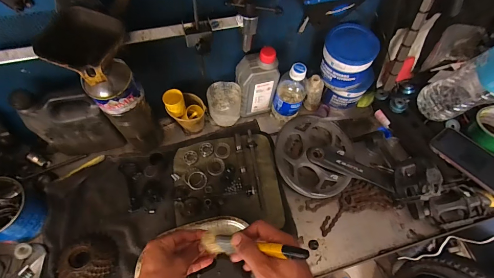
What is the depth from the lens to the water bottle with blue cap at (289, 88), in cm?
62.8
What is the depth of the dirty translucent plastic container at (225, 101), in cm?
63.2
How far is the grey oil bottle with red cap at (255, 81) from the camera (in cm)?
61.6
